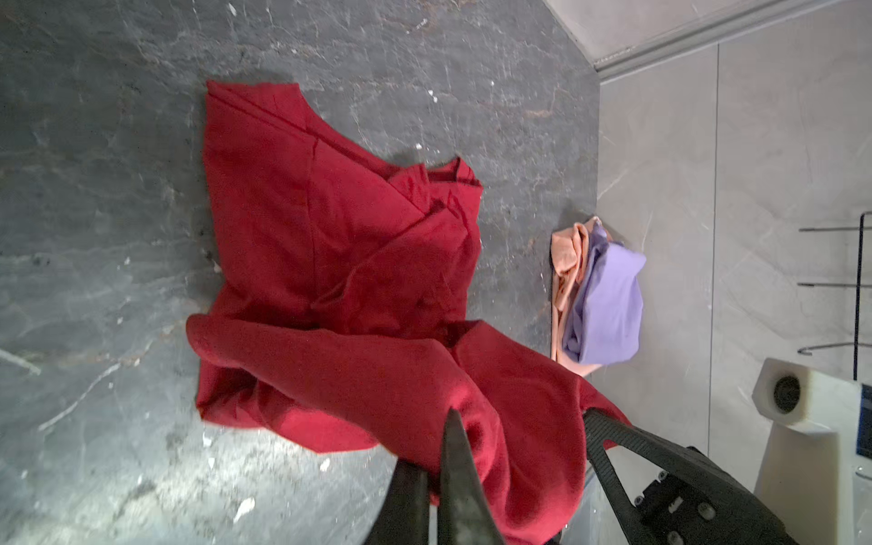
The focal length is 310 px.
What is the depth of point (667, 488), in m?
0.17
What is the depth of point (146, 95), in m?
0.16
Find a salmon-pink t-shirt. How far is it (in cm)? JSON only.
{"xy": [568, 264], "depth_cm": 46.6}
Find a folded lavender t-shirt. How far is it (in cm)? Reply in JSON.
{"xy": [609, 302], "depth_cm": 49.1}
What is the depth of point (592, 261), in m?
0.46
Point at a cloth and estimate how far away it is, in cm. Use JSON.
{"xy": [353, 283], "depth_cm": 22.4}
